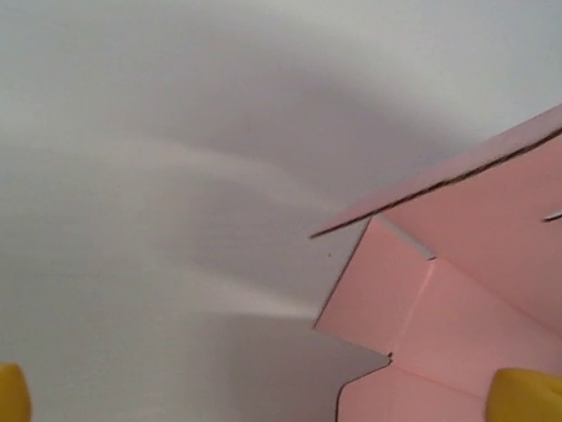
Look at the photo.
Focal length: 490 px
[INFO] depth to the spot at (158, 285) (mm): 170
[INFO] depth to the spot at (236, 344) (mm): 179
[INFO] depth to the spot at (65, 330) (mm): 148
